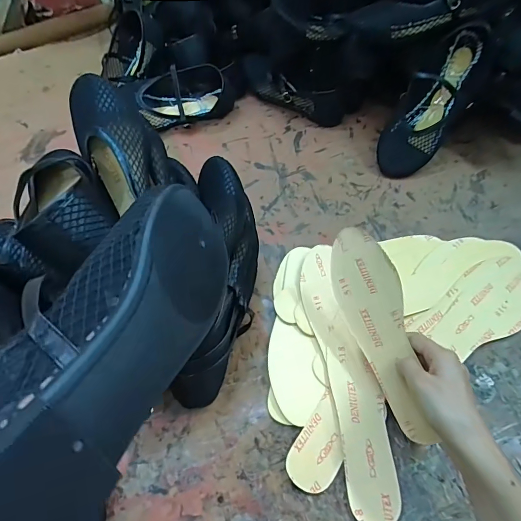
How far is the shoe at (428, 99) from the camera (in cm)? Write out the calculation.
Edges: (488, 25), (381, 173)
True size across the line of sight ≈ 29.0 cm
Size in pixels = √((488 − 381)² + (173 − 25)²) = 183 px
Focal length ≈ 380 px
Depth = focal length × true size / size in pixels = 380 × 29.0 / 183 = 60.2 cm
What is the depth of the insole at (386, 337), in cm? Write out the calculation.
Edges: (354, 227), (407, 438)
True size across the line of sight ≈ 24.2 cm
Size in pixels = √((407 − 354)² + (438 − 227)²) = 218 px
Depth = focal length × true size / size in pixels = 380 × 24.2 / 218 = 42.2 cm
